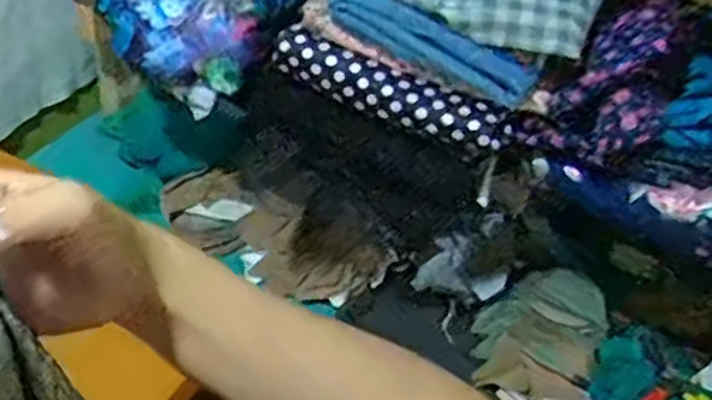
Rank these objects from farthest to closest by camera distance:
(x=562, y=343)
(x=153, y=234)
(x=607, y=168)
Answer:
(x=562, y=343) → (x=607, y=168) → (x=153, y=234)

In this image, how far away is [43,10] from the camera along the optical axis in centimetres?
109.1

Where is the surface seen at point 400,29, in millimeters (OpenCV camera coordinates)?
(39, -151, 725)

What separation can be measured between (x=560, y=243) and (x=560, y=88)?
0.397m

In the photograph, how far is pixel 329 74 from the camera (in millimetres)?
774

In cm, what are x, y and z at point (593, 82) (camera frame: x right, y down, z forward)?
(19.5, -9.7, 69.7)

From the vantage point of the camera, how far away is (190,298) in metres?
0.357

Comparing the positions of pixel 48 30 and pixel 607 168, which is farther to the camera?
pixel 48 30

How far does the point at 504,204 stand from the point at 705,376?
0.300 metres

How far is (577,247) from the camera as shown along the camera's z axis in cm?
106.4

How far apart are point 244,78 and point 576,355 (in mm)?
468

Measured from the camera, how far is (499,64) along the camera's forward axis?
70.6 cm

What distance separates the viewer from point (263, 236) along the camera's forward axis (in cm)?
105.6

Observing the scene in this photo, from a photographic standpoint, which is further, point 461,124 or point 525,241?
point 525,241

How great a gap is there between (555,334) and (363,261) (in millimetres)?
232

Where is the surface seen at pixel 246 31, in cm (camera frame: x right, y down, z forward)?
(-11.9, -18.3, 87.4)

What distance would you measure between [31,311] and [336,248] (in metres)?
0.668

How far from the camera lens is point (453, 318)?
0.972m

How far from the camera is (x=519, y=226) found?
108.9 centimetres

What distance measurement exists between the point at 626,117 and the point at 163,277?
1.576 feet

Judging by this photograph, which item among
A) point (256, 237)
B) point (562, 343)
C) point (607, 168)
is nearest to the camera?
point (607, 168)

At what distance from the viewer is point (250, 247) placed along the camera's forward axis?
3.361 feet

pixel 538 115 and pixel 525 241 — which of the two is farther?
pixel 525 241
